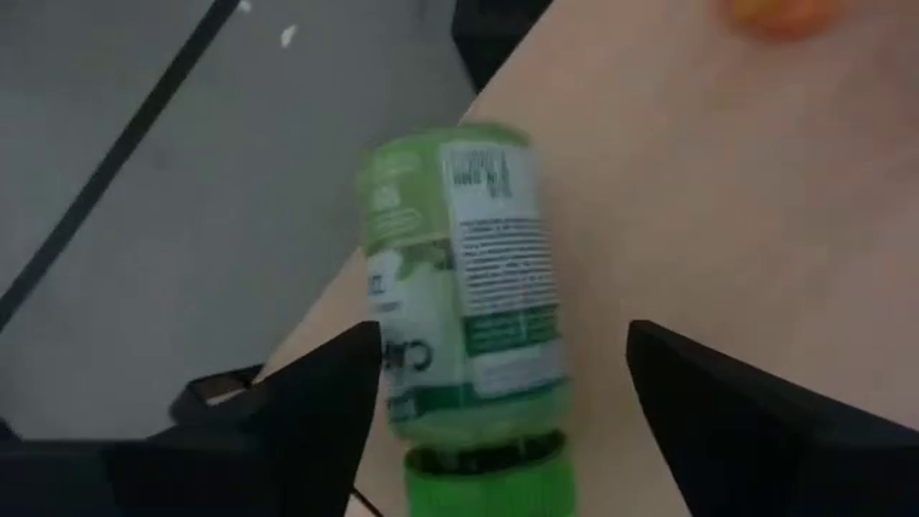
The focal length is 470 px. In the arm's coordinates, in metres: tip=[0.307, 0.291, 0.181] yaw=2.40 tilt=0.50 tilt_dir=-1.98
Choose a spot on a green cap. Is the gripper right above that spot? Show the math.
Green cap: at (511, 480)
Going straight down, the gripper lands at: (506, 343)
Gap right in the image ≈ 0.002 m
Gap up in the image ≈ -0.028 m
Image right, in the arm's axes = (cos(yaw), sin(yaw)) = (cos(2.40), sin(2.40)) = (-0.737, 0.675)
Image up, in the arm's axes = (-sin(yaw), cos(yaw)) = (-0.675, -0.737)
Move = gap right × image right + gap up × image up = 0.002 × (-0.737, 0.675) + (-0.028) × (-0.675, -0.737) = (0.017, 0.022) m
New position = tip + move = (0.307, 0.291) + (0.017, 0.022) = (0.324, 0.313) m
Length of the move = √(0.017² + 0.022²) = 0.028 m
Lined up (within 0.02 m)? 0.028 ≥ 0.02, so no
